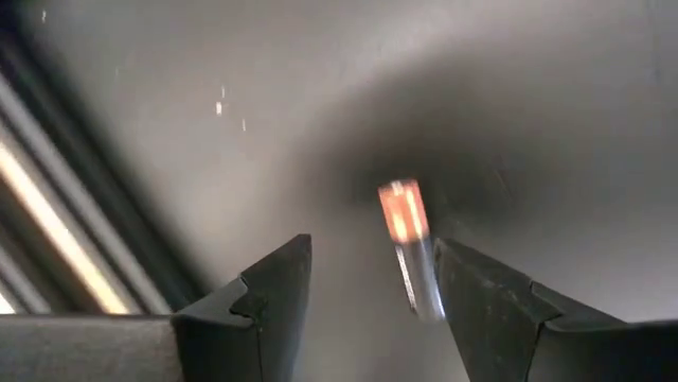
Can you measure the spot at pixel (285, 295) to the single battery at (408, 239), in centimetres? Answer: roughly 5.5cm
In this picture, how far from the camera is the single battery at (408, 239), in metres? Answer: roughly 0.115m
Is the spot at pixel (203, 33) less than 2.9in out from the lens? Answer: no
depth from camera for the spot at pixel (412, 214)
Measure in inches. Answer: roughly 4.5in
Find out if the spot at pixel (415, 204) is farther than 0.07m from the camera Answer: yes
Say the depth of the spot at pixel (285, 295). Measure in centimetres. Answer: roughly 7.4cm
